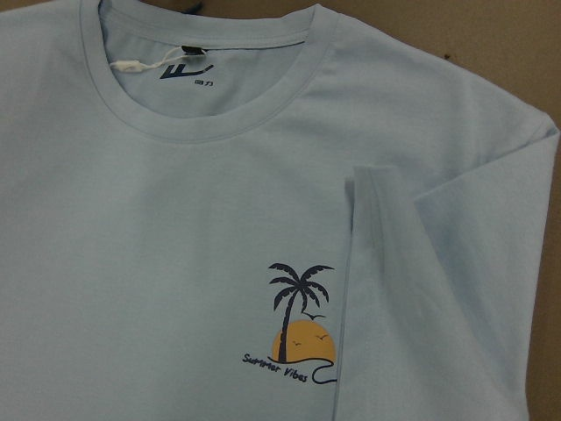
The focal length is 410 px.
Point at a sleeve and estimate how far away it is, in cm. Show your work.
Location: (444, 259)
Opposite edges: (349, 261), (537, 275)
Apparent span = √((537 - 349)² + (275 - 261)²) = 189 px
Real span ≈ 10.9 cm
Distance from the camera = focal length × real span / apparent span = 410 × 10.9 / 189 = 23.6 cm
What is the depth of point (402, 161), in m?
0.26
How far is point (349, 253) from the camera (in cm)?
25.2
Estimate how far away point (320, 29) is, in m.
0.28
